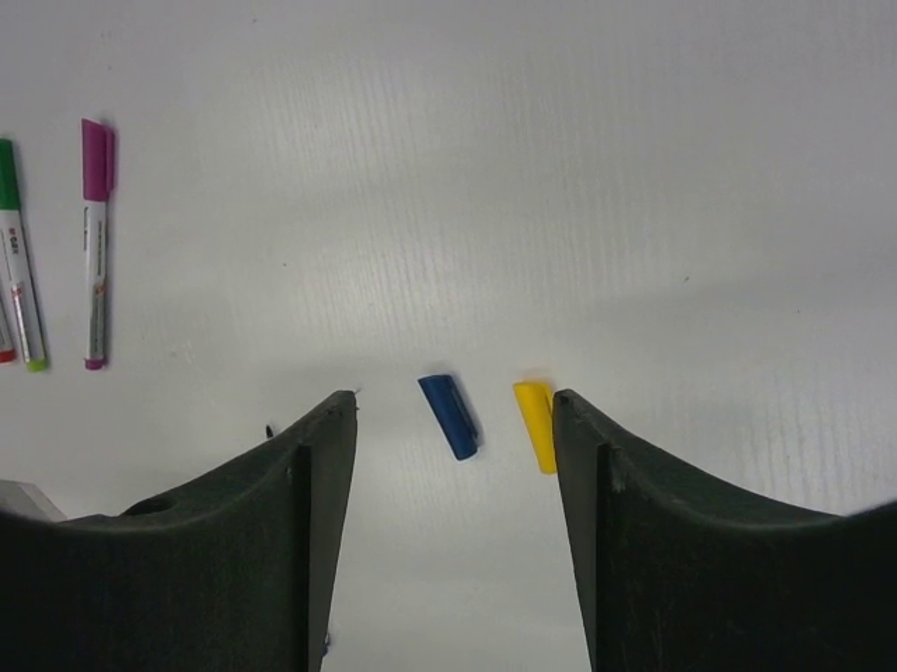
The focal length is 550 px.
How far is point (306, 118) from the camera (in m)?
0.254
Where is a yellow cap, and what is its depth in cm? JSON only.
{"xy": [534, 392], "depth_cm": 23.5}
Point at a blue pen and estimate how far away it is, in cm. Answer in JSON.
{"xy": [440, 391], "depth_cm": 24.8}
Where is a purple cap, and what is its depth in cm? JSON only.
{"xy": [98, 139], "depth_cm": 29.0}
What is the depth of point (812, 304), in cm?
19.9
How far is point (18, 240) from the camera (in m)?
0.330
